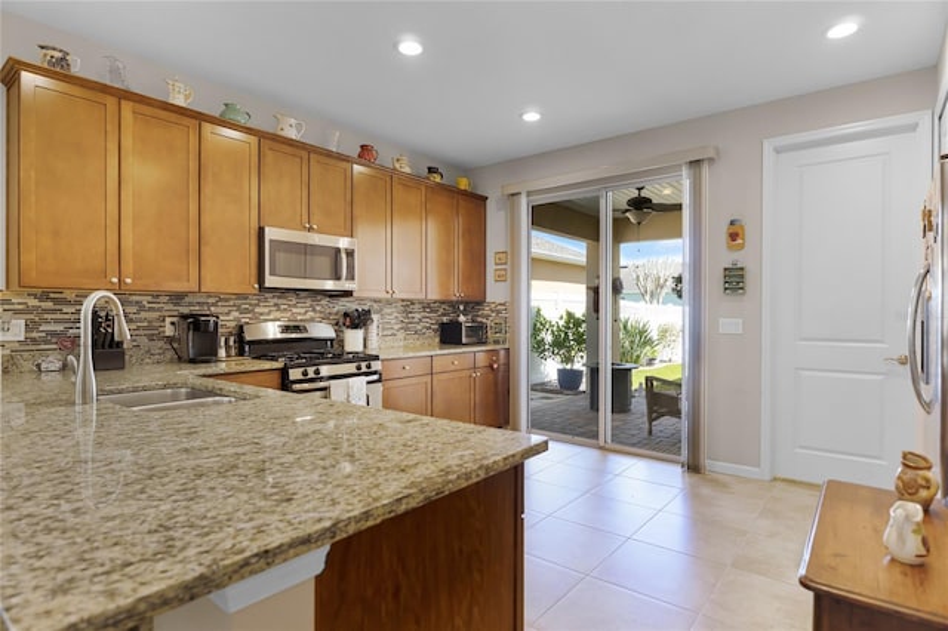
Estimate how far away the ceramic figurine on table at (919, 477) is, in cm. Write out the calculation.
Edges: (923, 454), (924, 510)
True span ≈ 16.3 cm
Span in the image = sqrt((924 - 923)^2 + (510 - 454)^2) = 56 px
Focal length ≈ 510 px
Depth = focal length * true span / span in the image = 510 * 16.3 / 56 = 148.4 cm
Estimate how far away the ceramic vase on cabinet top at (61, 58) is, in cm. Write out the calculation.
Edges: (38, 52), (79, 62)
True span ≈ 20.9 cm
Span in the image = sqrt((79 - 38)^2 + (62 - 52)^2) = 42 px
Depth = focal length * true span / span in the image = 510 * 20.9 / 42 = 253.8 cm
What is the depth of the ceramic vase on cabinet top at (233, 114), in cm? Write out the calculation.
Edges: (221, 110), (251, 119)
True span ≈ 19.3 cm
Span in the image = sqrt((251 - 221)^2 + (119 - 110)^2) = 31 px
Depth = focal length * true span / span in the image = 510 * 19.3 / 31 = 317.5 cm
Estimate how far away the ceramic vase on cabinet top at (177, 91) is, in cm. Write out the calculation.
Edges: (167, 92), (193, 92)
True span ≈ 15.2 cm
Span in the image = 193 - 167 = 26 px
Depth = focal length * true span / span in the image = 510 * 15.2 / 26 = 298.2 cm
